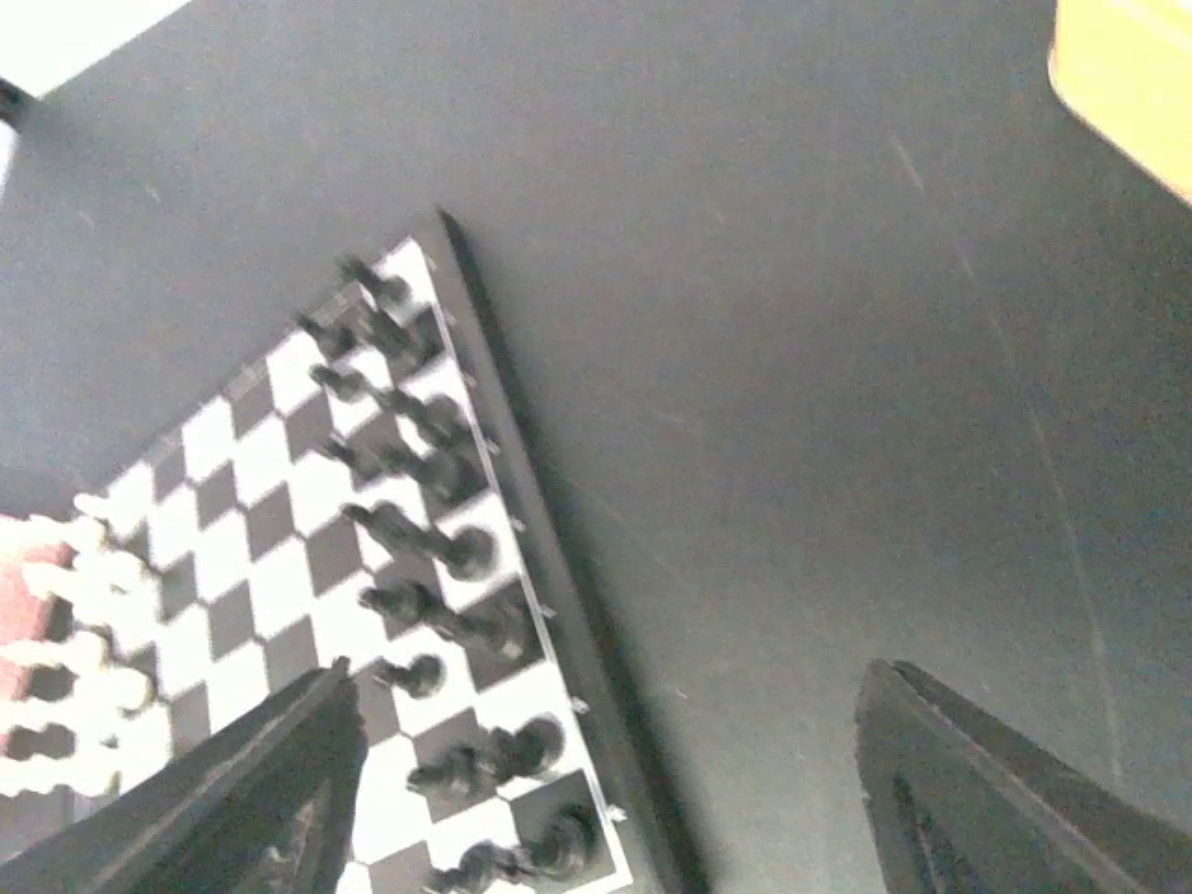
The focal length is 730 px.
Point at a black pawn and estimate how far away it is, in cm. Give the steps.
Location: (419, 680)
Endpoints: (375, 677), (442, 677)
Apparent span = 442 - 375 = 67 px
Real span ~ 2.3 cm
Depth = focal length * real span / apparent span = 730 * 2.3 / 67 = 25.1 cm
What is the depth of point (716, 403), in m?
0.244
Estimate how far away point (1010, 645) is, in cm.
18.5
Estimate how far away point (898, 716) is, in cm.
8.0
